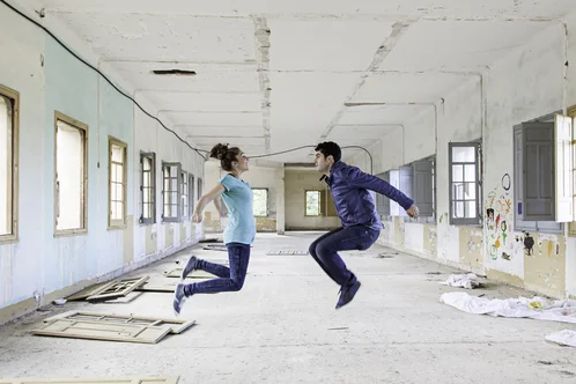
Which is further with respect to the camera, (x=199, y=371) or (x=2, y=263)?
(x=2, y=263)

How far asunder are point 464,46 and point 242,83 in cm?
337

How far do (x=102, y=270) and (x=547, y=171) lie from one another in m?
5.64

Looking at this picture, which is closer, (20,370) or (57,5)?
(20,370)

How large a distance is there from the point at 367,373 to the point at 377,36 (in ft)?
13.4

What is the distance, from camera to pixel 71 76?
5.75 meters

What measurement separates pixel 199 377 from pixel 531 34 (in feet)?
16.8

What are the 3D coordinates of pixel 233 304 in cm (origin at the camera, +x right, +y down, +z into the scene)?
(-57, 117, 518)

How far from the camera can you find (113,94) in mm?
7394

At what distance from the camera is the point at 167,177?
11246mm

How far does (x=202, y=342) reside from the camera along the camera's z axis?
143 inches

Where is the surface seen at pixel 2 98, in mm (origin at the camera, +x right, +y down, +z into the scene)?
(-2468, -805, 4385)

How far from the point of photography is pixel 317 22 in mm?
5379

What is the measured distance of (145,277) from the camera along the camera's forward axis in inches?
276

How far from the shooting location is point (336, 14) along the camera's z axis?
16.9 ft

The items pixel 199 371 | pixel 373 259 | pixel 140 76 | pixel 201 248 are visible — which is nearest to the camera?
pixel 199 371

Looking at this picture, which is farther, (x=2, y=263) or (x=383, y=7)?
(x=383, y=7)

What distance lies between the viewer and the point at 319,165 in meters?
3.71

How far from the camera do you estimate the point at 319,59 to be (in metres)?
6.72

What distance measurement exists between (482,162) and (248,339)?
490cm

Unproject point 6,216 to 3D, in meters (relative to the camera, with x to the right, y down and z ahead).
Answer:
(-2.45, 0.22, 4.38)

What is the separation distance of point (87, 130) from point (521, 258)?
18.2 feet

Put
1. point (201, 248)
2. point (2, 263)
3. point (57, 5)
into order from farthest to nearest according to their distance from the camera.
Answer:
point (201, 248), point (57, 5), point (2, 263)
